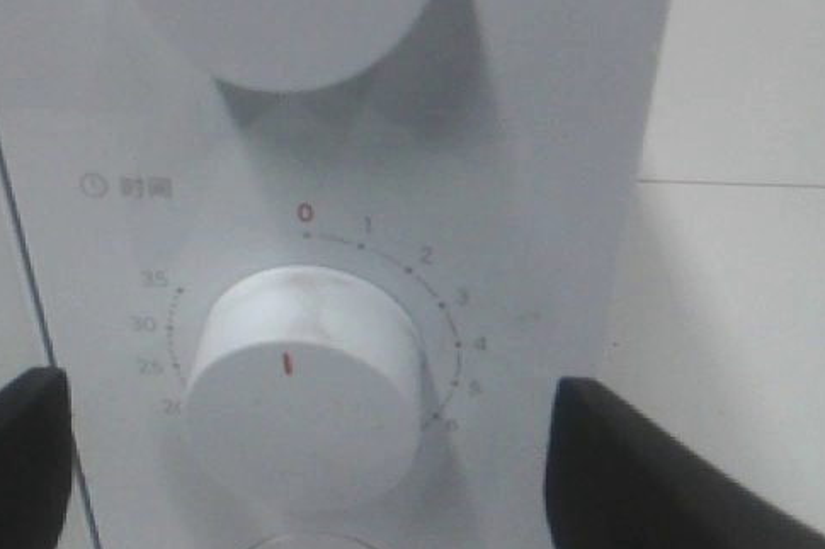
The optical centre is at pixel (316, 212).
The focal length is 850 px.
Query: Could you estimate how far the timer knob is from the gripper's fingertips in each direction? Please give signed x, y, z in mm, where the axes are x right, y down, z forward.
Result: -2, -7, 1
